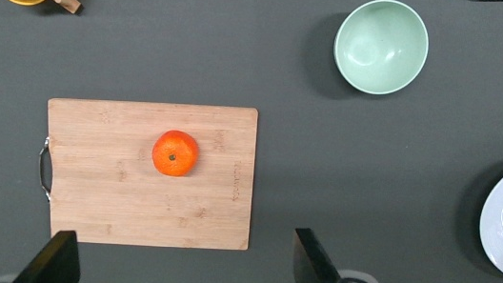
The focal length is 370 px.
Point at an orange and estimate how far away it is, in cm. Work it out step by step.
Pixel: (174, 150)
Edge pixels: (152, 153), (198, 153)
Size in pixels = 198 - 152 = 46 px
Physical size ≈ 6.7 cm
Depth = focal length · physical size / size in pixels = 370 · 6.7 / 46 = 53.9 cm
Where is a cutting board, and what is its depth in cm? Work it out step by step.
Pixel: (110, 195)
Edge pixels: (52, 169), (252, 179)
Size in pixels = √((252 - 52)² + (179 - 169)²) = 200 px
Physical size ≈ 32.5 cm
Depth = focal length · physical size / size in pixels = 370 · 32.5 / 200 = 60.1 cm
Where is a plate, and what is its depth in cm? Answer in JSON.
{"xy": [496, 214], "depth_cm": 59.9}
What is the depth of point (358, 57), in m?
0.575
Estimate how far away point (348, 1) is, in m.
0.572
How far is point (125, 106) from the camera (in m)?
0.582
